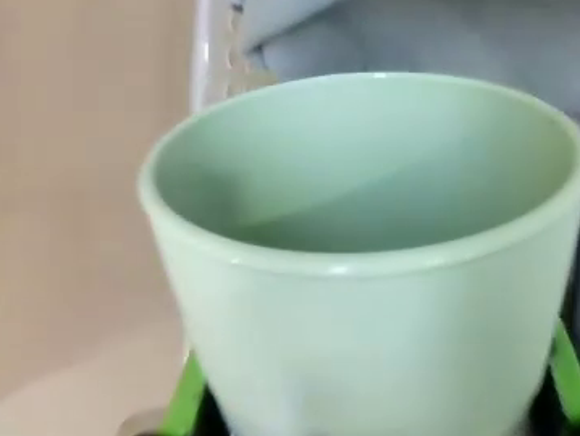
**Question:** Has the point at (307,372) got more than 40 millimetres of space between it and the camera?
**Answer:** yep

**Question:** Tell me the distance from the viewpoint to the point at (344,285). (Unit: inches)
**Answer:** around 2.9 inches

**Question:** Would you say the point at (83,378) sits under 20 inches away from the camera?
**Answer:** yep

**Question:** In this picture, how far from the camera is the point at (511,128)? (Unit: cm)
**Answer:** around 11.3 centimetres

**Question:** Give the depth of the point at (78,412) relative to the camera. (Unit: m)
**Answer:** around 0.325 metres

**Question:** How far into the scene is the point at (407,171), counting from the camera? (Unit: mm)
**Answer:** around 134 millimetres

